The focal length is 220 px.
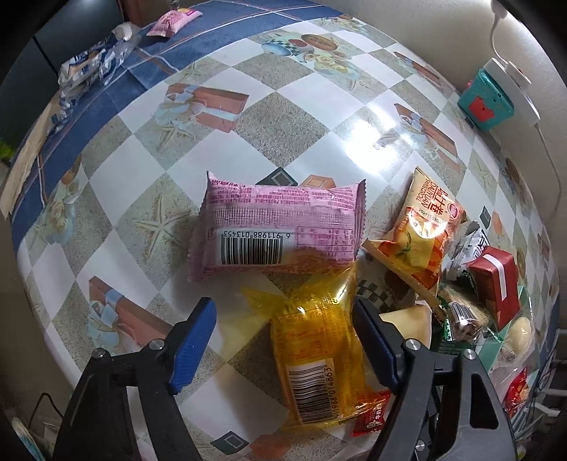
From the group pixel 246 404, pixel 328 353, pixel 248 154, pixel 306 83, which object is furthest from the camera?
pixel 306 83

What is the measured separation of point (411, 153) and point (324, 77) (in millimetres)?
120

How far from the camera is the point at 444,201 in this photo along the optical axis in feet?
0.44

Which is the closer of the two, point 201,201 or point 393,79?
point 201,201

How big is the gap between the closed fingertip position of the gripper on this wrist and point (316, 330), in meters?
0.04

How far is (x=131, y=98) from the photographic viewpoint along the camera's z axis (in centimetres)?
15.4

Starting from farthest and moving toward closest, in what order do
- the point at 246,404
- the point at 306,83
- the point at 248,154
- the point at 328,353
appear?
the point at 306,83, the point at 248,154, the point at 246,404, the point at 328,353

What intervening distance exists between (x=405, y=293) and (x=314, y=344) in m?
0.09

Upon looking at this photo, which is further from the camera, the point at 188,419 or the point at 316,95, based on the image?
the point at 316,95

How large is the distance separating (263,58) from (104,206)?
0.22m

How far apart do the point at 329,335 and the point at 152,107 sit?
23.9 centimetres

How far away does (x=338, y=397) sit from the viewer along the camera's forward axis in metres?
0.09

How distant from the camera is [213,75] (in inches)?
6.55

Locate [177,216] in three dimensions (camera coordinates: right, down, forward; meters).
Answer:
(-0.074, -0.019, 0.140)

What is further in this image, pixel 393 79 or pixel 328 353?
pixel 393 79

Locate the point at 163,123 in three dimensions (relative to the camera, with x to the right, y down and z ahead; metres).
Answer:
(-0.106, -0.107, 0.152)

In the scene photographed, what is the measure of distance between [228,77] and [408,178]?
0.655 feet

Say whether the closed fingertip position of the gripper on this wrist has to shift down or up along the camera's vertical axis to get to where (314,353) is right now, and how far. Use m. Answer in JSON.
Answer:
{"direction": "down", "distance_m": 0.019}

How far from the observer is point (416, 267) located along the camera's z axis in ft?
0.39

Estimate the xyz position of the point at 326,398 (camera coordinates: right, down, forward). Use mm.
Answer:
(23, 81, 91)

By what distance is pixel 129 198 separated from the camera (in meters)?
0.14

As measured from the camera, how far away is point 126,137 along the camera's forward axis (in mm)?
146

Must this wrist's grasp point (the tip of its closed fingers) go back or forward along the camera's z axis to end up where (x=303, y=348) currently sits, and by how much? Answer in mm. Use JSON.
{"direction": "back", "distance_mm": 32}

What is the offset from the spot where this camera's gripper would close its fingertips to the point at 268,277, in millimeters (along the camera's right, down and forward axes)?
(-9, -13, 9)

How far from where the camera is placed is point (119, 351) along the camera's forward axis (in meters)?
0.12

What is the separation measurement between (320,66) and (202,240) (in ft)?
0.74

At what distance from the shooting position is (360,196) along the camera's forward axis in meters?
0.13
